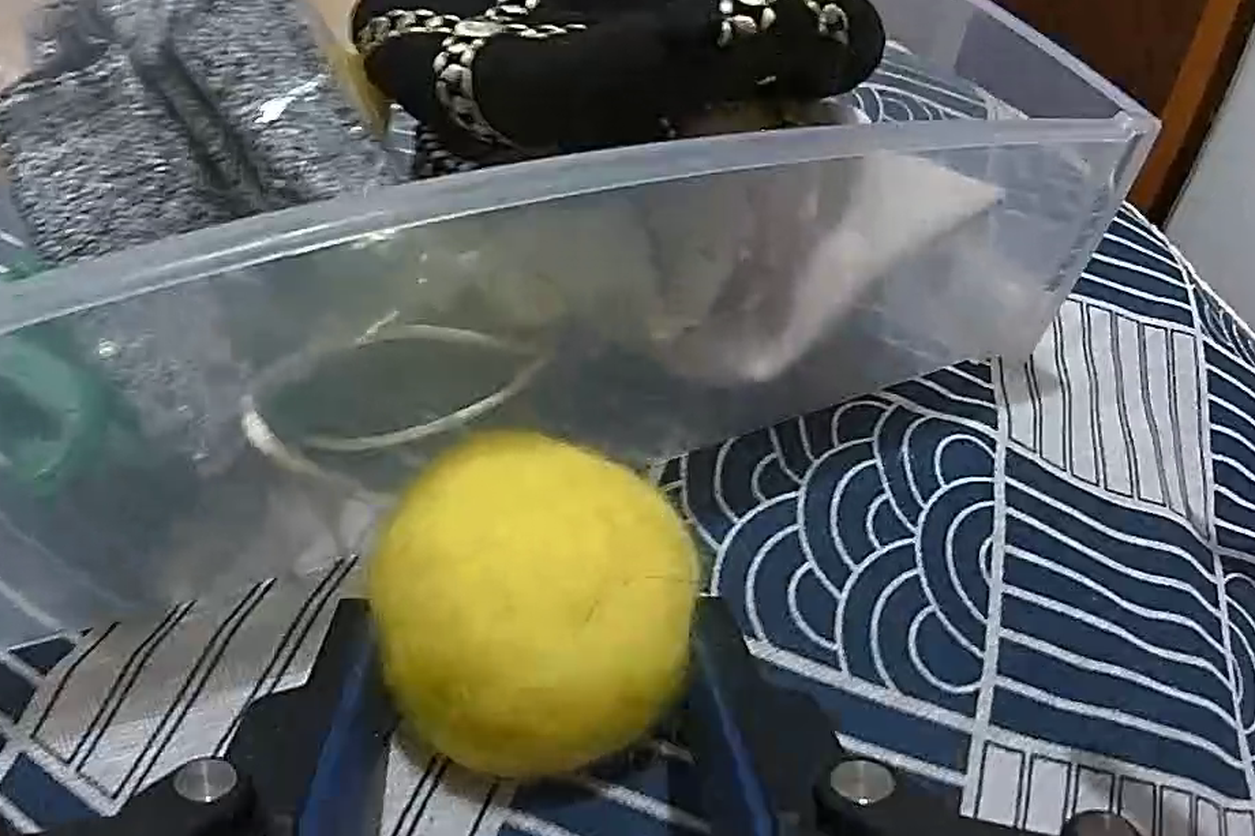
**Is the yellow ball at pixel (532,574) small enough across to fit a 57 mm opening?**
yep

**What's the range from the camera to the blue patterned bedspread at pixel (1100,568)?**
150 mm

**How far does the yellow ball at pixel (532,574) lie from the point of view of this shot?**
102 mm

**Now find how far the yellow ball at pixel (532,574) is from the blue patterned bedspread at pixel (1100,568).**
133 mm

